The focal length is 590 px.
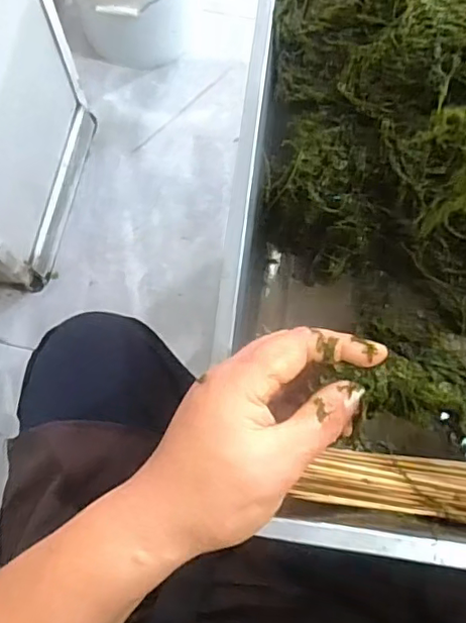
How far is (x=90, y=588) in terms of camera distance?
0.901ft

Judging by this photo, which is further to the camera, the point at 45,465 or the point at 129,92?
the point at 129,92

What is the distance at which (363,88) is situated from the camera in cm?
42.9

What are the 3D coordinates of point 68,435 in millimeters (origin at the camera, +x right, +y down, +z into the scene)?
(-142, 106, 502)

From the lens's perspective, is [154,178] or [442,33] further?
[154,178]

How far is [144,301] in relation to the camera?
1.11 meters

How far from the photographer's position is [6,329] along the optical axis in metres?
1.07

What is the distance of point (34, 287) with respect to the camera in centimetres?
109.4

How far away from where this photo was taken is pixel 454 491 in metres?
0.42

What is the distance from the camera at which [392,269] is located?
1.588 feet

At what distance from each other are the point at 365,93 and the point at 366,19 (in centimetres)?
5.4

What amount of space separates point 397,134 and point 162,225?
762 millimetres

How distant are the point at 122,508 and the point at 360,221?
10.87 inches

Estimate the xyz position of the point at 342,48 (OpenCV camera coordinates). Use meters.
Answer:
(0.080, -0.192, 0.427)

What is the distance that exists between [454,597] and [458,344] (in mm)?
240

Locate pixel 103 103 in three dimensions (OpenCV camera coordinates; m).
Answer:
(-0.270, -0.432, 1.200)

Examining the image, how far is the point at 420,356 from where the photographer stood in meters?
0.45

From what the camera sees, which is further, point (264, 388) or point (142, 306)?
point (142, 306)

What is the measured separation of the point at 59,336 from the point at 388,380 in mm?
364

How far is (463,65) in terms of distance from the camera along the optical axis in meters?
0.40

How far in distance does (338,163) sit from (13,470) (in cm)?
37.8

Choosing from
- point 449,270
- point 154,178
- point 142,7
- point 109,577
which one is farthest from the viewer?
point 154,178

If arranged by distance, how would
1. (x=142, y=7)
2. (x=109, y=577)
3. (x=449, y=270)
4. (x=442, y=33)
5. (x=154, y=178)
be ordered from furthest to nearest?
(x=154, y=178)
(x=142, y=7)
(x=449, y=270)
(x=442, y=33)
(x=109, y=577)
